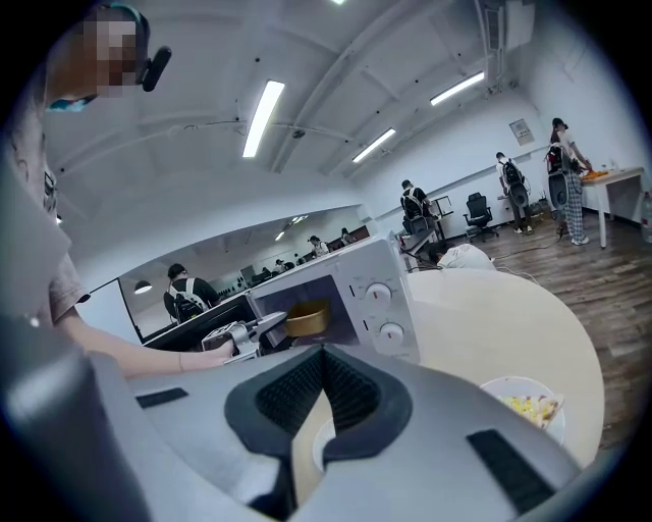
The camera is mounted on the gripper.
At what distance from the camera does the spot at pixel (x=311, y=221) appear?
Estimated at 4.95 m.
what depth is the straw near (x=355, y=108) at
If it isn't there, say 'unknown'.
unknown
